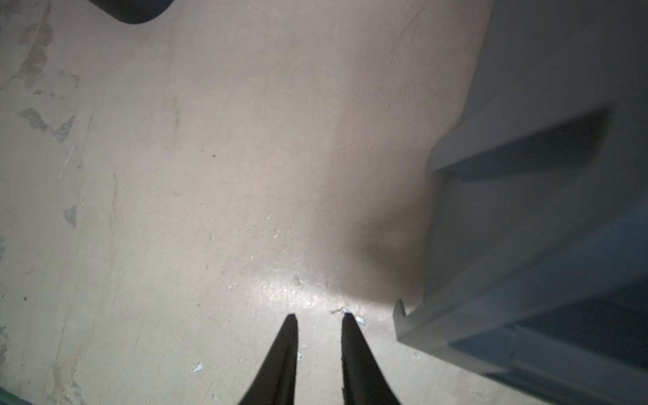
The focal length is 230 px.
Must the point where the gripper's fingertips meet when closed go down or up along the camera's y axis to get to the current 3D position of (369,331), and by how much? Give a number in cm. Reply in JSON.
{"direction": "down", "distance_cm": 2.6}

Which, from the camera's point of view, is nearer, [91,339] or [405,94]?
[405,94]

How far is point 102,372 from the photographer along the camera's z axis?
0.647ft

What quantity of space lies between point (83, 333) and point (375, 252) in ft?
0.865

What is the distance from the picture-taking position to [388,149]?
0.463 feet

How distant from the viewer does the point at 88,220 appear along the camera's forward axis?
198 mm

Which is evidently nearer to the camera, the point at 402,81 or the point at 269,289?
the point at 402,81

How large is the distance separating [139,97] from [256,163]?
117mm

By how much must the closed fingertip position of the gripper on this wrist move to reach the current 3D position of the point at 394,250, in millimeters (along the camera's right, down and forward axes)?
(45, -22, 45)

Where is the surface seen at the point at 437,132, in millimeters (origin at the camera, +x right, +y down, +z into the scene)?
(69, -37, 134)

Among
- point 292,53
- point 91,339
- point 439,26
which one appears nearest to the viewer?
point 439,26

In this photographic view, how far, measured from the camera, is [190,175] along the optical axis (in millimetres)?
174

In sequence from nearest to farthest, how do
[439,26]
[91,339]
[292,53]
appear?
[439,26], [292,53], [91,339]

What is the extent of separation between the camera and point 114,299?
193 millimetres

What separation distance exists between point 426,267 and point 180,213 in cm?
17.9

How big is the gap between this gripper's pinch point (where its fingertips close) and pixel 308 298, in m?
0.059

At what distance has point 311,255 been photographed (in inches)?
6.00

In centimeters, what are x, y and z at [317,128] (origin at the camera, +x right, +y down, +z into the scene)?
(-0.2, -4.5, 15.2)

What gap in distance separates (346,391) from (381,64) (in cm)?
16.0

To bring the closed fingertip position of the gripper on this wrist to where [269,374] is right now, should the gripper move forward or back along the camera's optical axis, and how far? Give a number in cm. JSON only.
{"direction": "back", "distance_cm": 3.0}

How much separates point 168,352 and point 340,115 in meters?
0.213

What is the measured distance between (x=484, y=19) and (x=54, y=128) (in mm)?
344

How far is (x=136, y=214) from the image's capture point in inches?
7.34

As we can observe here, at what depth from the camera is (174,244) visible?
0.178 meters

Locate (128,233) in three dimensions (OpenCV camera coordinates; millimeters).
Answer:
(-159, 26, 189)

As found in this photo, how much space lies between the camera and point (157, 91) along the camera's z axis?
180 mm

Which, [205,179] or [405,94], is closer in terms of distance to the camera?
[405,94]
